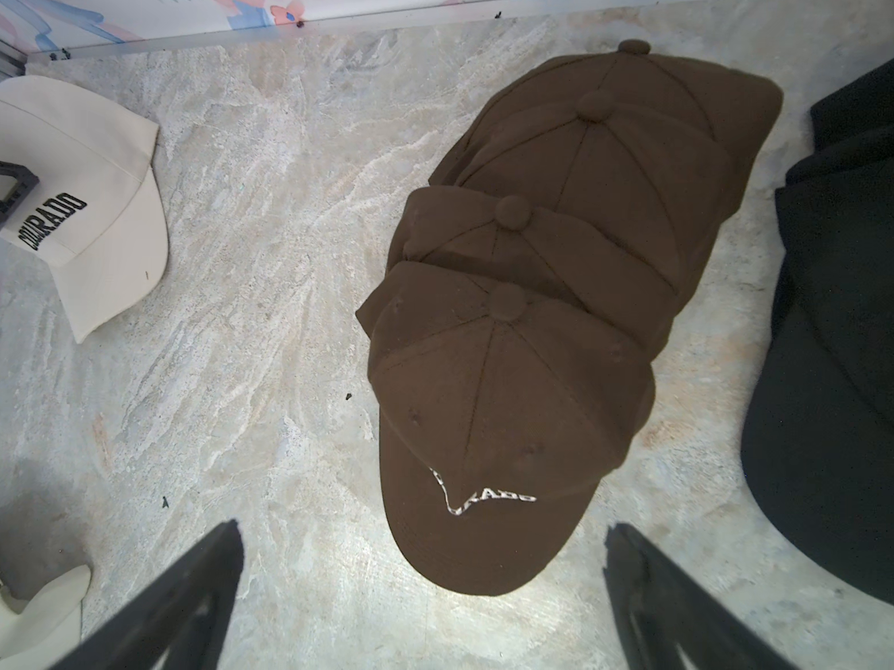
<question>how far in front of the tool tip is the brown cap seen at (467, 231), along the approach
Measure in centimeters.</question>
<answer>about 11.9 centimeters</answer>
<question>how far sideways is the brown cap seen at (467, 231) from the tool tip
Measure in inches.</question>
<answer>0.6 inches to the right</answer>
